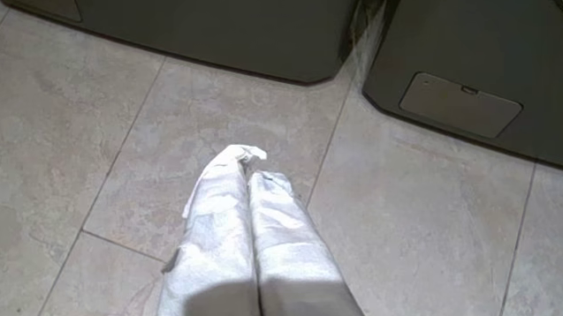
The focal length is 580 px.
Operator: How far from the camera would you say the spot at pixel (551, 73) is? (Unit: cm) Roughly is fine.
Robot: Roughly 86 centimetres from the viewpoint.
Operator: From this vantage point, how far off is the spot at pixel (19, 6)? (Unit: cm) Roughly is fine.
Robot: About 109 centimetres from the camera.
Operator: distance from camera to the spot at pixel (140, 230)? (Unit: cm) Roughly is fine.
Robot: 95 centimetres.
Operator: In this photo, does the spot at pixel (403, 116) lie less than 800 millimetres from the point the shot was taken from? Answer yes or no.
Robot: No.
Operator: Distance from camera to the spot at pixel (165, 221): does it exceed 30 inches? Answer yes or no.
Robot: Yes.
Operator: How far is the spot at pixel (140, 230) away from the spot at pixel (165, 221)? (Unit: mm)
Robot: Roughly 45 millimetres in a straight line.
